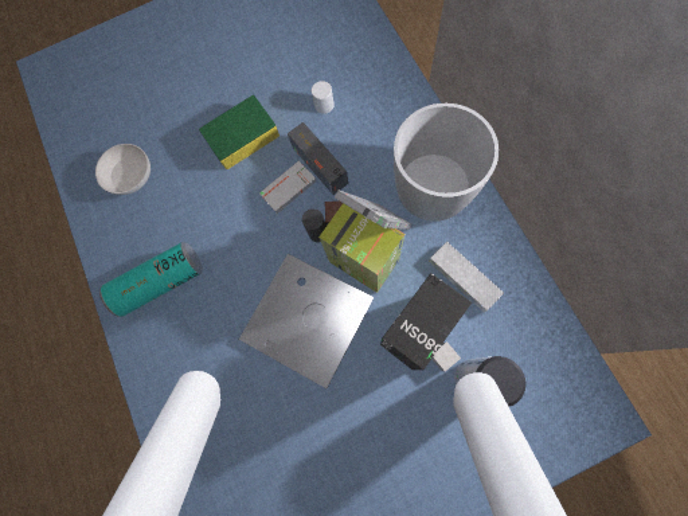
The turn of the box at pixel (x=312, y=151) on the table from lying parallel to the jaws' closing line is 51°.
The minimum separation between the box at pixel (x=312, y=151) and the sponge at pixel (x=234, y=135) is 0.03m.
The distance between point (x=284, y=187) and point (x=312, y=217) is 0.10m.
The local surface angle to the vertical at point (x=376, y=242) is 90°.
